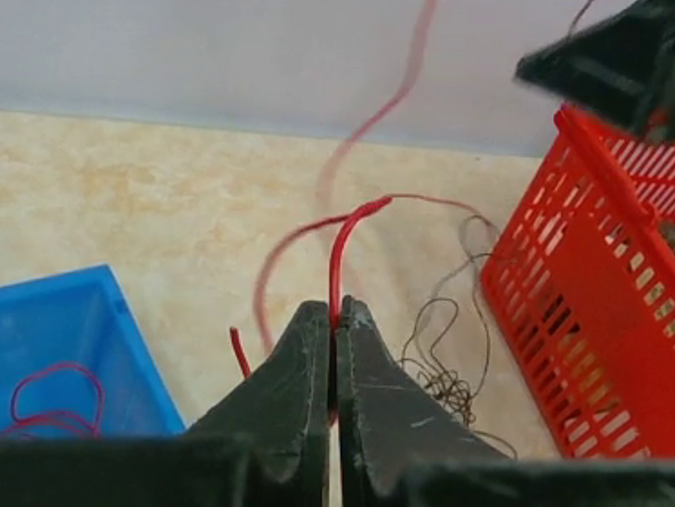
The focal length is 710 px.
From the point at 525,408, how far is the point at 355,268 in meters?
0.222

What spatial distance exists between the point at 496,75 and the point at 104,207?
526 millimetres

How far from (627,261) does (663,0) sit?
0.298m

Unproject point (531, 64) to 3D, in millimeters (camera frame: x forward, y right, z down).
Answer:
(401, 111, -108)

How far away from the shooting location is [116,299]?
0.482 metres

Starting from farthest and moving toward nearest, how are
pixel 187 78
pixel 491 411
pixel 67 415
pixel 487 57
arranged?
pixel 487 57 → pixel 187 78 → pixel 491 411 → pixel 67 415

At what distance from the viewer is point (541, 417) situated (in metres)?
0.715

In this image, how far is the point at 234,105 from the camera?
816mm

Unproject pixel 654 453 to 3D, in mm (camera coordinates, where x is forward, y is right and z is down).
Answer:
(34, 15, 9)

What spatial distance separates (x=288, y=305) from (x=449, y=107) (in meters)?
0.397

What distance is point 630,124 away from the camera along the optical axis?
366 millimetres

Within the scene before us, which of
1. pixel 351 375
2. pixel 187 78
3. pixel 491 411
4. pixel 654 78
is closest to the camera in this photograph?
pixel 351 375

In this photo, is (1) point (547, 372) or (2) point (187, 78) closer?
(1) point (547, 372)

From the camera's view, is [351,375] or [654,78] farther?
[654,78]

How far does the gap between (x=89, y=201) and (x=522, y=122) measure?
1.999ft

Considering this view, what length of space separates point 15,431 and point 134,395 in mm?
111

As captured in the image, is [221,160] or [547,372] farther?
[221,160]

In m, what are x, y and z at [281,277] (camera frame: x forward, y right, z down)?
(0.704, -0.056, 0.024)

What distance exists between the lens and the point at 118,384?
49.0cm

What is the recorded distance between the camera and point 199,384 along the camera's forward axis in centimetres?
59.5

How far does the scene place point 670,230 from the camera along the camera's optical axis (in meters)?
0.800

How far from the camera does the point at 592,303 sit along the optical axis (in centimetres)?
63.1

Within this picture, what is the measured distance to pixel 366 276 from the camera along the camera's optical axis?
75.2 cm
